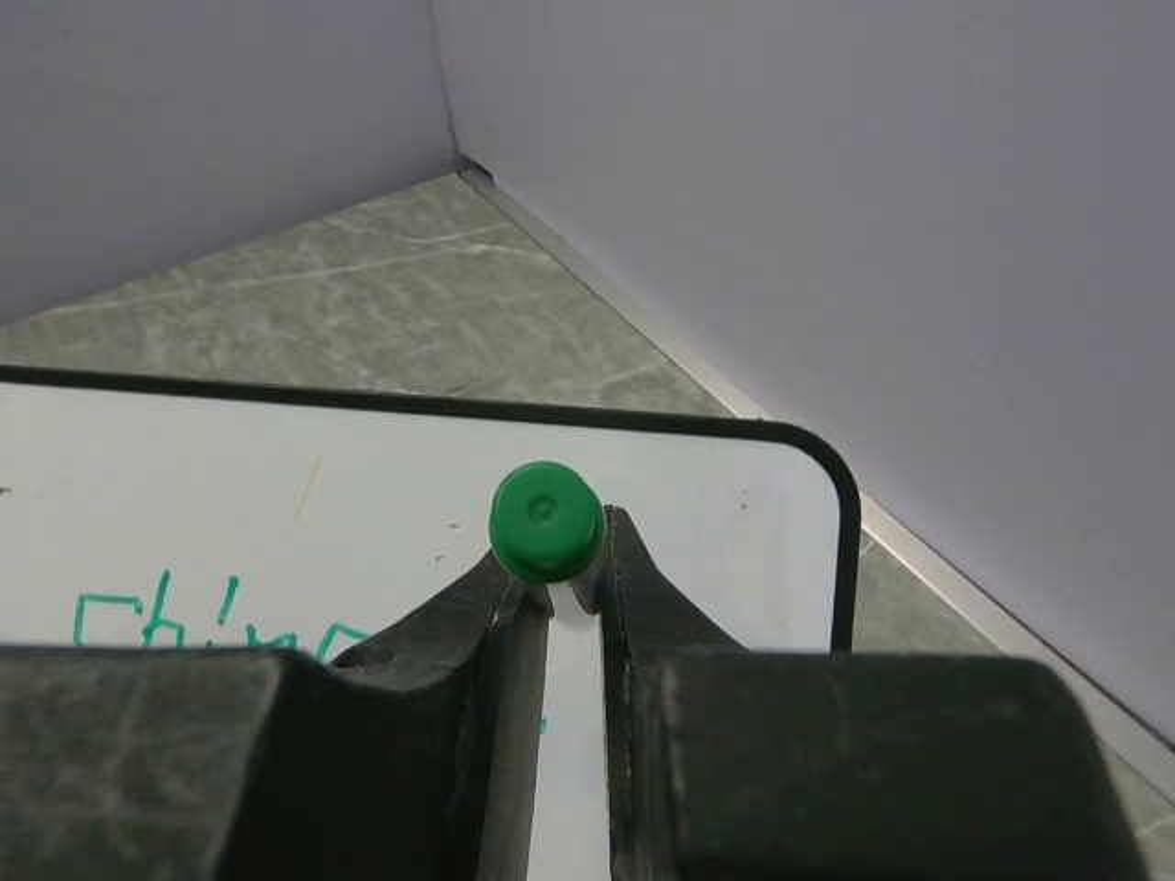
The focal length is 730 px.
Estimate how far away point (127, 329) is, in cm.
55.7
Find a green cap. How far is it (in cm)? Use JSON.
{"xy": [544, 512], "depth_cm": 9.7}
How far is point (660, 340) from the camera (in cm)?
54.3
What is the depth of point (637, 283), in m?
0.57
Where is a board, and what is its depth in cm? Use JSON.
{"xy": [177, 512], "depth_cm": 22.6}
